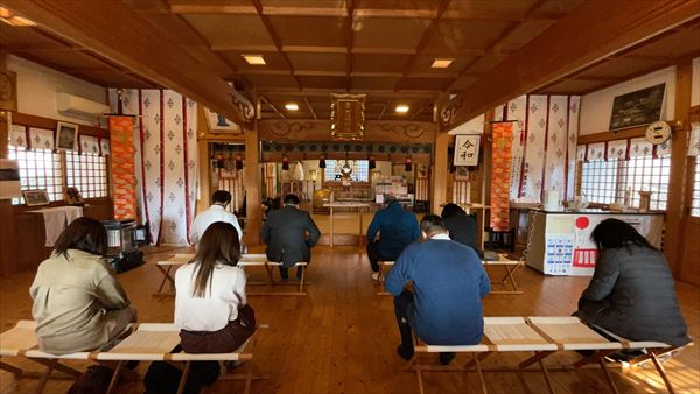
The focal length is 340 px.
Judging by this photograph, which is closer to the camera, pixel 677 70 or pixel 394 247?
pixel 394 247

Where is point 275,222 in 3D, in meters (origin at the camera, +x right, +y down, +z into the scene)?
(-0.88, 0.30, 4.06)

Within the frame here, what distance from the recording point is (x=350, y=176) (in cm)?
1491

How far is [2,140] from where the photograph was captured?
454 centimetres

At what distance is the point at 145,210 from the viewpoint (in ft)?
22.2

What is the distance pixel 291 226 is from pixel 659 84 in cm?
582

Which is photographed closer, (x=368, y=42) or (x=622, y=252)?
(x=622, y=252)

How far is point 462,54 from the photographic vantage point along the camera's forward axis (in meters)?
4.34

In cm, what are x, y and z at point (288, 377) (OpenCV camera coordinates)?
(-43, 128, 242)

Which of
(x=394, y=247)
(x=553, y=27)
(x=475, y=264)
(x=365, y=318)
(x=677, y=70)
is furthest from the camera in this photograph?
(x=677, y=70)

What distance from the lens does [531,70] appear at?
2758 millimetres

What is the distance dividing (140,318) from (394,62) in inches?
171

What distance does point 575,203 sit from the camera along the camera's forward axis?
5.41m

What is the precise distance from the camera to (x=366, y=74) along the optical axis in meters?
5.30

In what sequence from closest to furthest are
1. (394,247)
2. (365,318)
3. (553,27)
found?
(553,27), (365,318), (394,247)

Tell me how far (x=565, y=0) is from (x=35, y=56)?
257 inches

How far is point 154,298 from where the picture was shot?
3.90 metres

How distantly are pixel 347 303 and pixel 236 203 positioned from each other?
727cm

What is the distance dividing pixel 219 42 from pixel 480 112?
10.5 ft

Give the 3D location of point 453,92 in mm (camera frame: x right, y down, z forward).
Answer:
(1906, -1928, 6309)

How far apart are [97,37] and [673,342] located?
377cm

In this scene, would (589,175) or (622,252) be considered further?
(589,175)

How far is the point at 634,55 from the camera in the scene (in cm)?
456
